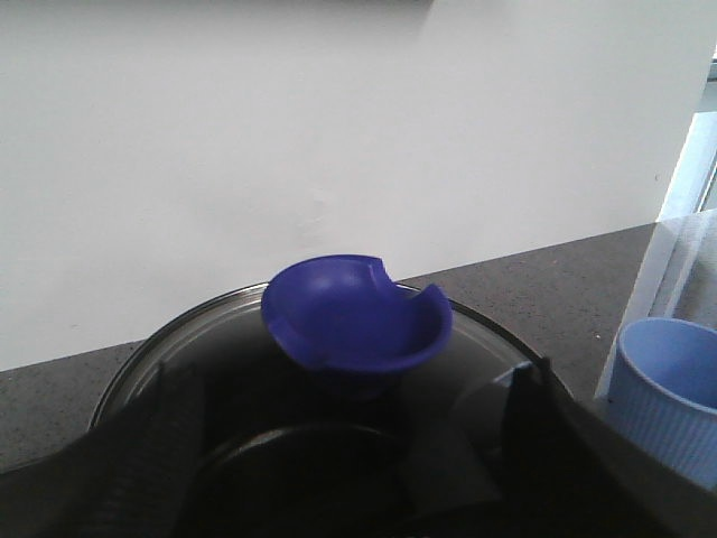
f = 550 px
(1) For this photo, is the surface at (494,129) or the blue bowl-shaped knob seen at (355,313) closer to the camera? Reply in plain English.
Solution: Of the surface at (494,129) and the blue bowl-shaped knob seen at (355,313), the camera is closer to the blue bowl-shaped knob seen at (355,313).
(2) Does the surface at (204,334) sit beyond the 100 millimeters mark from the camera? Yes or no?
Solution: yes
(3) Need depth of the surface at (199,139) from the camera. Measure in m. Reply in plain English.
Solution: In camera coordinates, the surface at (199,139) has a depth of 0.392 meters.
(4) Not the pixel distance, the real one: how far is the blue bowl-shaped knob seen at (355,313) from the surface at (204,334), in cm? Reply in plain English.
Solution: The Euclidean distance from the blue bowl-shaped knob seen at (355,313) to the surface at (204,334) measures 7.8 centimeters.
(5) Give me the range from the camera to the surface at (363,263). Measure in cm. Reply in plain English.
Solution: Seen from the camera, the surface at (363,263) lies at a depth of 19.5 centimeters.
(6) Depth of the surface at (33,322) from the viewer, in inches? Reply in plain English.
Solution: From the viewpoint of this photo, the surface at (33,322) is 15.6 inches away.
